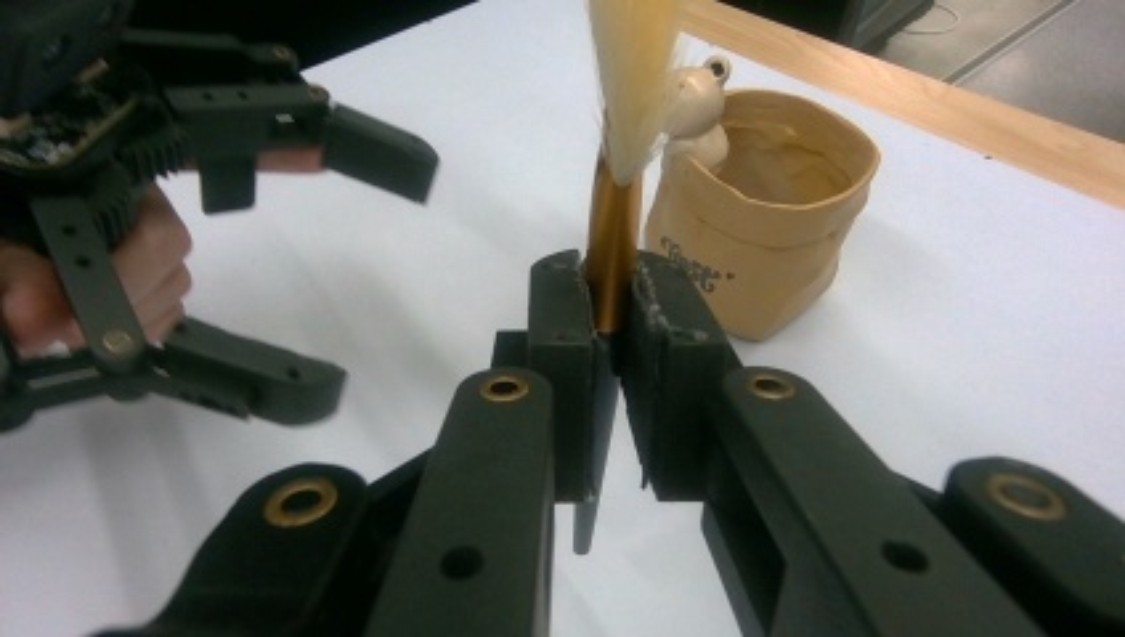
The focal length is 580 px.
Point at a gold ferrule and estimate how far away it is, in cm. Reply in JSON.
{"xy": [614, 203], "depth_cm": 9.5}
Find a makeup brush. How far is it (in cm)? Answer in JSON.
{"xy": [646, 43], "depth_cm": 8.0}
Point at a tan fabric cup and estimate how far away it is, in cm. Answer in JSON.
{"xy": [752, 221], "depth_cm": 20.2}
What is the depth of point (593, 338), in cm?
8.4
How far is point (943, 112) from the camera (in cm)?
38.8
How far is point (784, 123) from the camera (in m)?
0.241
